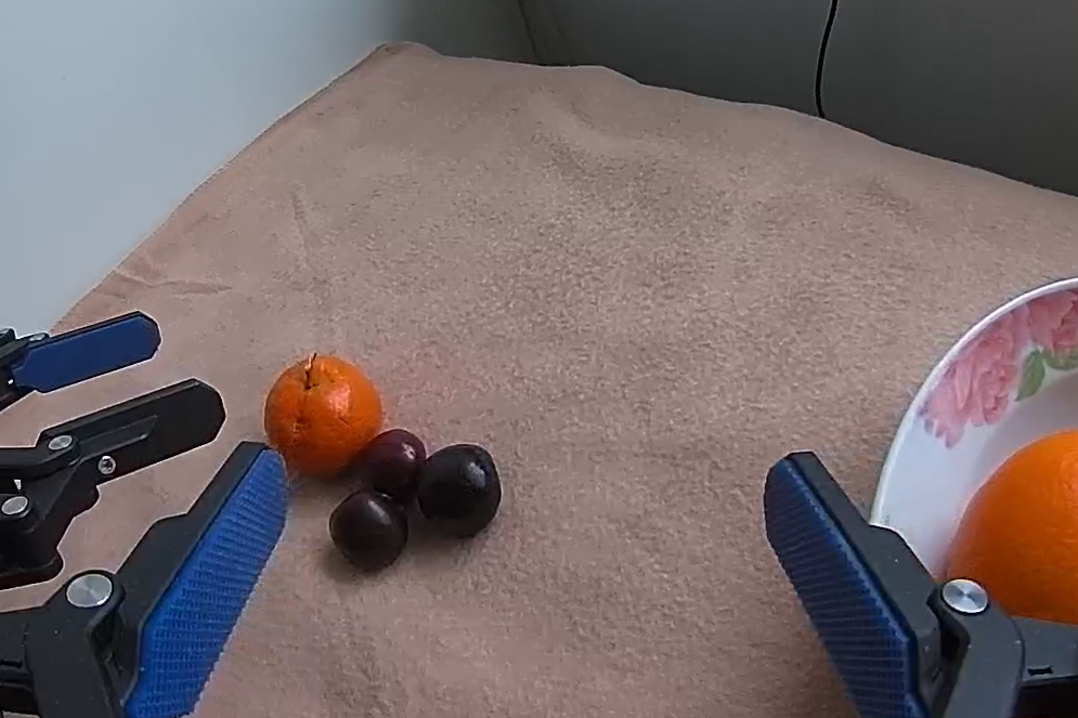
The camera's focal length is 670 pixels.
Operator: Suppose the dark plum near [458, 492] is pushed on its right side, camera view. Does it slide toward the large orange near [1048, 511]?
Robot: no
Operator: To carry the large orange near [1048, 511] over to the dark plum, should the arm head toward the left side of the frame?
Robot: yes
